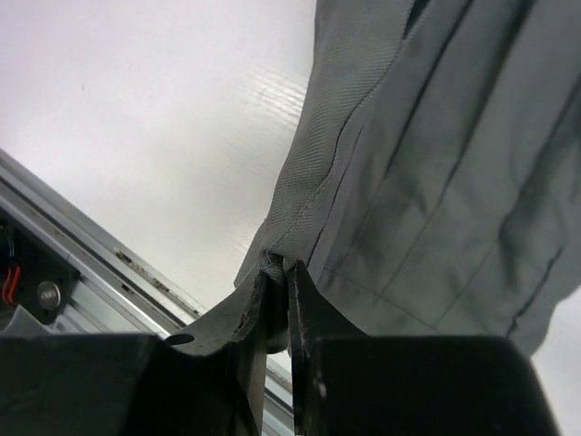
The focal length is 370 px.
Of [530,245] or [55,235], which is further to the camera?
[55,235]

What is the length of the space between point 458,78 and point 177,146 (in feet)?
0.78

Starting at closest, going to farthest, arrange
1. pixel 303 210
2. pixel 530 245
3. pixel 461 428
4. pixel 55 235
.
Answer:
pixel 461 428, pixel 303 210, pixel 530 245, pixel 55 235

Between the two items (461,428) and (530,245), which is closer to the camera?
(461,428)

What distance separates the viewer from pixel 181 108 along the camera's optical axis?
0.33 meters

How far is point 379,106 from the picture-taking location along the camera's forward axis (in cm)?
28.3

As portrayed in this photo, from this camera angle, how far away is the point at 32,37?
0.38 m

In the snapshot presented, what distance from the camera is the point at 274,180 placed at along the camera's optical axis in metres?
0.30

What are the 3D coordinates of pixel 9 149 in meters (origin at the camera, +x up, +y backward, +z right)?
(0.074, -0.393, -0.302)

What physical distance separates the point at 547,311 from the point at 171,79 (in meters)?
0.35

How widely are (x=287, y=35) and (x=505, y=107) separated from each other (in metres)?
0.17

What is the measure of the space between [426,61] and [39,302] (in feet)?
1.42

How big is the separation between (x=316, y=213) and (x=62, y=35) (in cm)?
36.7

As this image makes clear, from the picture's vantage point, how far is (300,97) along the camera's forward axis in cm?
29.4

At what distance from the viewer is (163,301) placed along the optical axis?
340mm

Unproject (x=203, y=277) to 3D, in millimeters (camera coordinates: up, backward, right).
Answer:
(-52, -323, -76)

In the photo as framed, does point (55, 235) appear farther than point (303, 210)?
Yes

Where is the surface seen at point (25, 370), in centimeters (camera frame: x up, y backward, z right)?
(-1.4, -3.2, -2.4)

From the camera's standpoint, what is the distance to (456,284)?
0.896ft

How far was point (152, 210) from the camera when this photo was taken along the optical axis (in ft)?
1.10

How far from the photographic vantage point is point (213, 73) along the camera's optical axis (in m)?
0.32

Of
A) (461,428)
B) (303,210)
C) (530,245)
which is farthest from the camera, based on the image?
(530,245)

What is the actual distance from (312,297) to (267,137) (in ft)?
0.73
